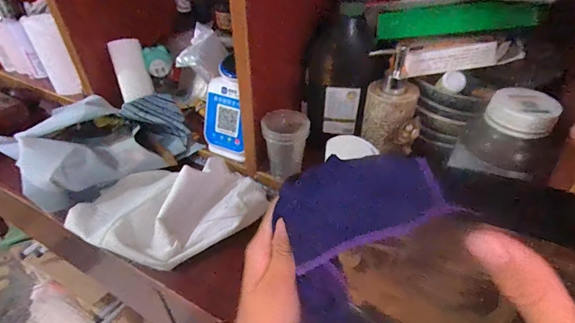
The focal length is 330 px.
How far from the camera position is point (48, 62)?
0.739 m

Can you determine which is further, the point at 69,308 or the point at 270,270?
the point at 69,308

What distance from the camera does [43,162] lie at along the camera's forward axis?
1.528 ft

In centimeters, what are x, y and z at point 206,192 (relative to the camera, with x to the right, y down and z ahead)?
(-11.4, 4.4, 46.8)

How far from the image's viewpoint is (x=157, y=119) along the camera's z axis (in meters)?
0.564

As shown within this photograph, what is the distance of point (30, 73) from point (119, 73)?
0.308 metres

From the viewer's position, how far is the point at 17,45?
0.688 m

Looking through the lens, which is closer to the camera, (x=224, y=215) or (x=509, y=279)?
(x=509, y=279)

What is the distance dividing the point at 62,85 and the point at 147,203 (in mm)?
583

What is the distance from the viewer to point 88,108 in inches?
22.08

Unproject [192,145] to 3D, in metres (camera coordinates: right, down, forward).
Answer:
(-0.163, -0.027, 0.569)

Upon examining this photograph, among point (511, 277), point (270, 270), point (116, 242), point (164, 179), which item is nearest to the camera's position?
point (511, 277)

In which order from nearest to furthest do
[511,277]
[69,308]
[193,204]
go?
1. [511,277]
2. [193,204]
3. [69,308]

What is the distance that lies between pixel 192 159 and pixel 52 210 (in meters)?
0.210

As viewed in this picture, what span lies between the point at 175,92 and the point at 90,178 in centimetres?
27.3

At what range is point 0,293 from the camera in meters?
1.141

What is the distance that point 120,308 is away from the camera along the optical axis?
2.967ft

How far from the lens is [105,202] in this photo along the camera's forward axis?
49.1cm

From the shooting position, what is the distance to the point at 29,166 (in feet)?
1.525

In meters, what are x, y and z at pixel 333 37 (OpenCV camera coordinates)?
(0.063, -0.171, 0.458)

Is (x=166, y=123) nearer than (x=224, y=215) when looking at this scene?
No

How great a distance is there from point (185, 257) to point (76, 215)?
0.588 feet

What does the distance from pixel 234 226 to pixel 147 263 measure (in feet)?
0.367
